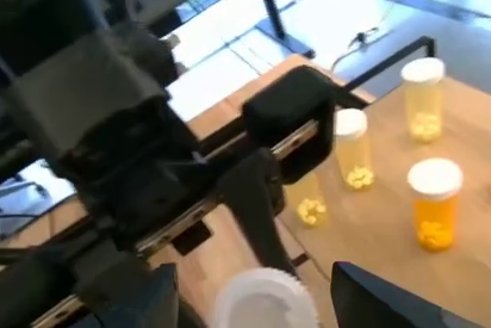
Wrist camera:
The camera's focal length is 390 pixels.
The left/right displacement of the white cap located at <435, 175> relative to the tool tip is 10.5 cm right.
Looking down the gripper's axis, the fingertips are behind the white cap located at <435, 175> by 10.9 cm.
